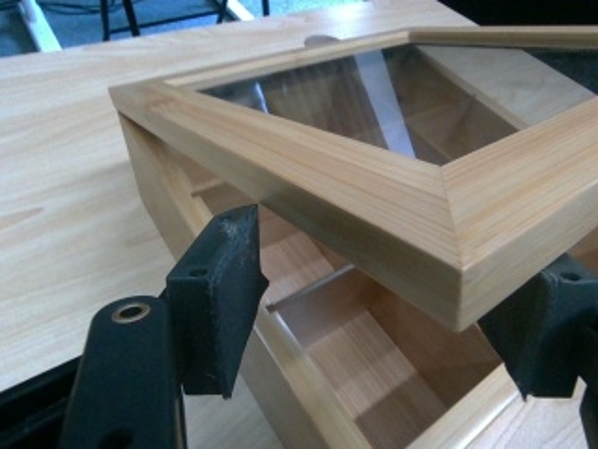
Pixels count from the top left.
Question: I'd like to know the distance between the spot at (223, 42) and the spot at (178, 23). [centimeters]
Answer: approx 129.4 centimeters

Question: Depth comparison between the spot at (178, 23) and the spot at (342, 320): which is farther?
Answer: The spot at (178, 23) is further away.

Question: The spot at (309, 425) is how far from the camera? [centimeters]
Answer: Close to 13.9 centimeters.

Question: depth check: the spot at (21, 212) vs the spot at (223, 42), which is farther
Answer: That would be the spot at (223, 42).

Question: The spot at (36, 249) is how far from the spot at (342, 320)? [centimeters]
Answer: They're about 18.8 centimeters apart.

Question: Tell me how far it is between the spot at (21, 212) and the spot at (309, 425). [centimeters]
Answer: approx 23.7 centimeters

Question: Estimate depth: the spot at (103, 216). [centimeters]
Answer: Roughly 27.4 centimeters.

